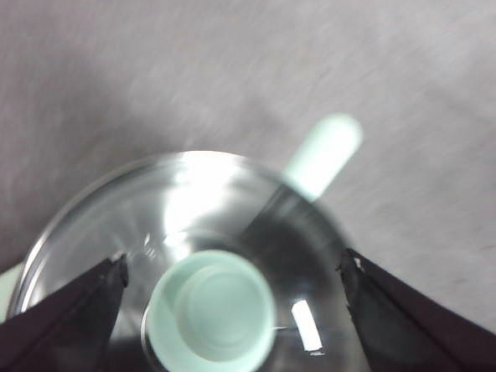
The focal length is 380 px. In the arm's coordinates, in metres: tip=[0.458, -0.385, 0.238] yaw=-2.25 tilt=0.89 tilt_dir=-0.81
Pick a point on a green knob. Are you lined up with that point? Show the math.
Green knob: at (209, 310)
Where the gripper would land if lowered vertically: (230, 275)
Offset right in the picture ≈ -0.006 m
Offset up in the picture ≈ -0.011 m
Picture right, in the arm's axes = (cos(yaw), sin(yaw)) = (cos(-2.25), sin(-2.25)) = (-0.628, -0.778)
Picture up, in the arm's axes = (-sin(yaw), cos(yaw)) = (0.778, -0.628)
Move = offset right × picture right + offset up × picture up = -0.006 × (-0.628, -0.778) + (-0.011) × (0.778, -0.628) = (-0.005, 0.012) m
New position = tip + move = (0.458, -0.385) + (-0.005, 0.012) = (0.453, -0.373) m
Distance to move = √((-0.005)² + 0.012²) = 0.013 m
Lined up (within 0.02 m)? 0.013 < 0.02, so yes
